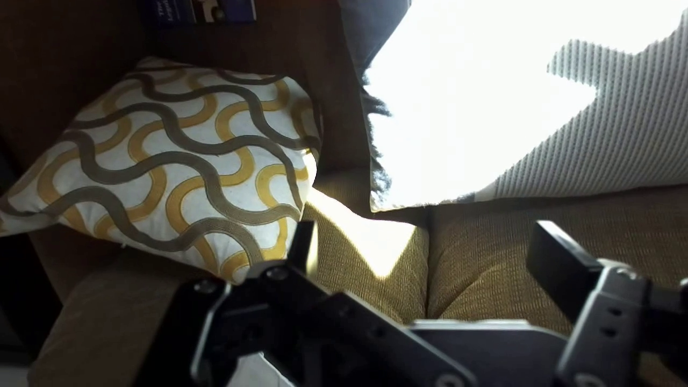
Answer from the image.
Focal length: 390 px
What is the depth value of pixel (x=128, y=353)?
Approx. 0.631 m.
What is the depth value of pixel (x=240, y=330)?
Approx. 0.113 m.
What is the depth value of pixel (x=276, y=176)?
Approx. 0.614 m.
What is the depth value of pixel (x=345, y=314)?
Approx. 0.090 m.
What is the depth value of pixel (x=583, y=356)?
Approx. 0.075 m.
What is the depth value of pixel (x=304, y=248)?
Approx. 0.132 m.
